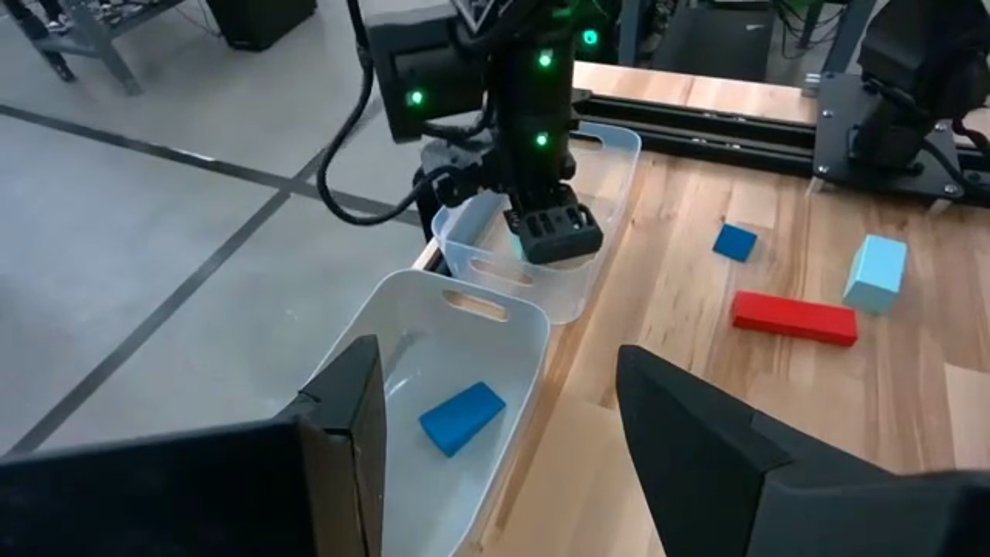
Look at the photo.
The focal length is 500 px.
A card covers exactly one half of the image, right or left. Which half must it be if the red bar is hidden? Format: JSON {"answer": "right"}
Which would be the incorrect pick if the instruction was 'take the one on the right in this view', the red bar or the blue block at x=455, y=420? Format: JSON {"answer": "the blue block"}
